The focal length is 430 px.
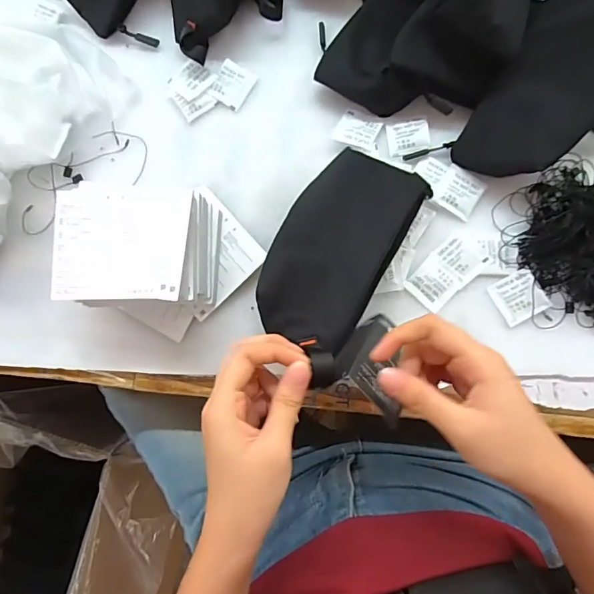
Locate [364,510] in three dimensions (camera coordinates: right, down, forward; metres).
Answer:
(0.053, 0.167, 0.338)

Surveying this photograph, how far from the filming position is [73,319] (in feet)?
1.433

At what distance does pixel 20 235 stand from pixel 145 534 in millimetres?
423

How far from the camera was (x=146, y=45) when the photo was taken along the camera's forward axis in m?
0.457

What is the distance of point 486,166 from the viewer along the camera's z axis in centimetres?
38.6

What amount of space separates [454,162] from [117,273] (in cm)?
31.5

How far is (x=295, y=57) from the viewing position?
43.7 cm

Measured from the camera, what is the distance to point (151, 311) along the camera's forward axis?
41.6cm

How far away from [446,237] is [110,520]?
21.76 inches

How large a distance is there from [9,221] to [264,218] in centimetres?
26.1

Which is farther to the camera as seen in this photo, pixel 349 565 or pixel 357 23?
pixel 357 23

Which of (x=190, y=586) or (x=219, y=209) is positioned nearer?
(x=190, y=586)

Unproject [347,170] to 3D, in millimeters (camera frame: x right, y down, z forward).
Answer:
(43, -107, 364)

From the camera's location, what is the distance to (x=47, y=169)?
0.457m

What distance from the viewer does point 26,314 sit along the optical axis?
441 millimetres

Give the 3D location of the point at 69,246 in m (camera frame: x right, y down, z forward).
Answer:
(-0.188, -0.042, 0.356)

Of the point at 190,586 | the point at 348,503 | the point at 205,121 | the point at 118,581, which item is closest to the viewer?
the point at 190,586

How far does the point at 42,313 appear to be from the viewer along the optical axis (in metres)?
0.441

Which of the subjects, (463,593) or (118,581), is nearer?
(463,593)

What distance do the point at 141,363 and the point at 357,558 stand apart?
255 mm

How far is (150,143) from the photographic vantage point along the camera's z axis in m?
0.444

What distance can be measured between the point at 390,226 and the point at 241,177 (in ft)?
0.543

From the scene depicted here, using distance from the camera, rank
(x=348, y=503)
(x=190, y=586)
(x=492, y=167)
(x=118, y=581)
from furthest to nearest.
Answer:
(x=118, y=581) > (x=492, y=167) > (x=348, y=503) > (x=190, y=586)
